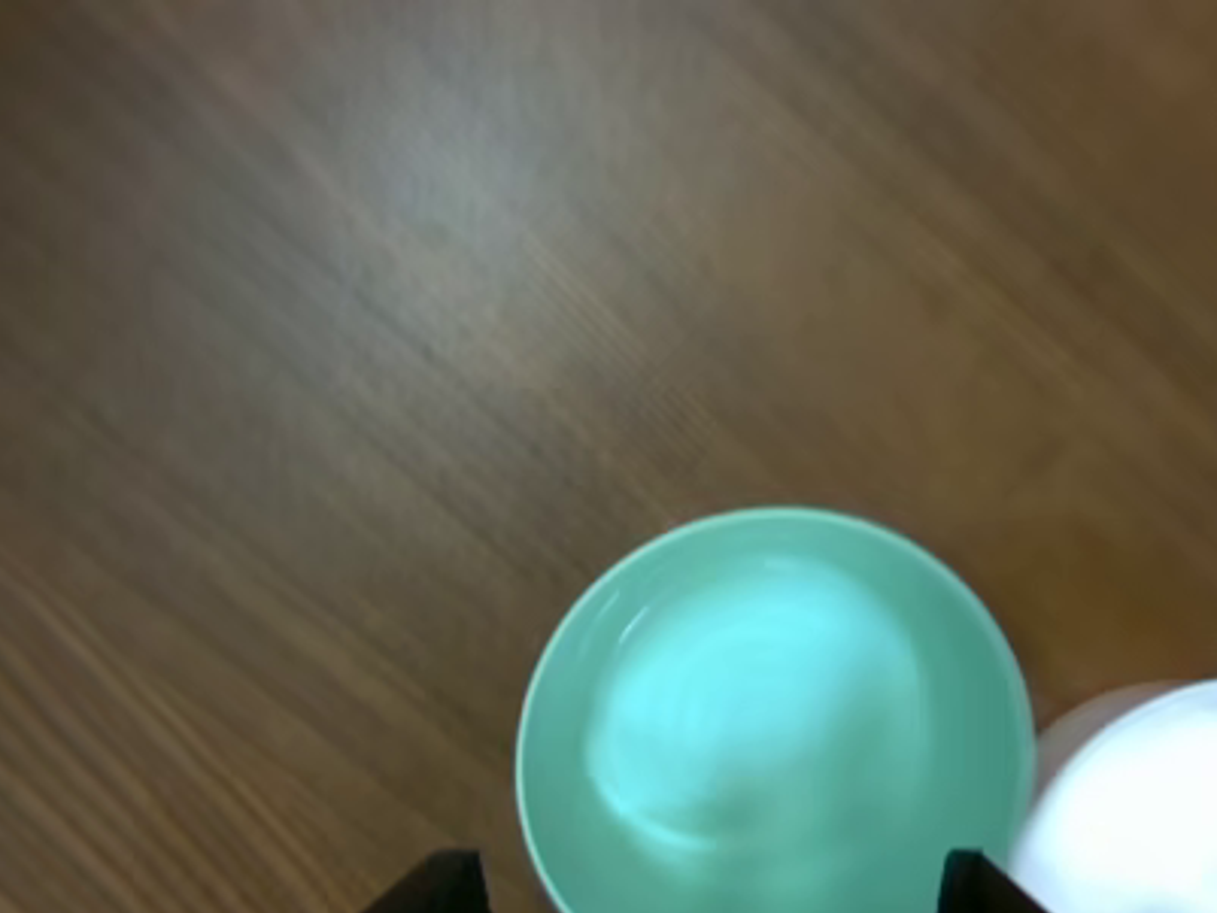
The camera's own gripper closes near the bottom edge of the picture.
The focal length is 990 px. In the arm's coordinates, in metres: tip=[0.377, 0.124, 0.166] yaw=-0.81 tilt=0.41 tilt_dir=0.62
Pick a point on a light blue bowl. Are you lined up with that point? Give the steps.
Light blue bowl: at (781, 723)
Where the gripper would land: (677, 637)
Offset right in the picture ~ 0.030 m
Offset up in the picture ~ -0.024 m
Picture right, in the arm's axes = (cos(yaw), sin(yaw)) = (cos(-0.81), sin(-0.81)) = (0.689, -0.724)
Picture up, in the arm's axes = (-sin(yaw), cos(yaw)) = (0.724, 0.689)
Move = offset right * picture right + offset up * picture up = 0.030 * (0.689, -0.724) + (-0.024) * (0.724, 0.689) = (0.003, -0.038) m
Goal = tip + move = (0.377, 0.124) + (0.003, -0.038) = (0.380, 0.086) m
Length of the move = sqrt(0.003**2 + (-0.038)**2) = 0.038 m
Lined up (within 0.02 m)? 0.038 >= 0.02, so no
